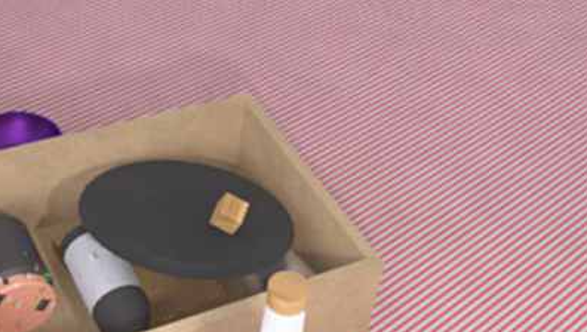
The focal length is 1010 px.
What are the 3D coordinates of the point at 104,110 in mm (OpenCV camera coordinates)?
(-248, -73, 1326)

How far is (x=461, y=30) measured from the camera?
157.2 cm

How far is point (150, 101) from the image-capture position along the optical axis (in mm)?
1351

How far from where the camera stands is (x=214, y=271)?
983 millimetres

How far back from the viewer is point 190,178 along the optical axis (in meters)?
1.134

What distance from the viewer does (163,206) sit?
1087mm

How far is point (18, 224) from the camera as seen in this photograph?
1.051 metres

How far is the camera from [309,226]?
110.7cm

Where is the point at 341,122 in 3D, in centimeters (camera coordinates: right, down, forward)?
(6.5, -5.9, 136.4)

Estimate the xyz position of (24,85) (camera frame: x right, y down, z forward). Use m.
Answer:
(-0.358, -0.107, 1.347)

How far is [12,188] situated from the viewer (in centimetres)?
109.1

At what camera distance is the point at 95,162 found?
1.125m
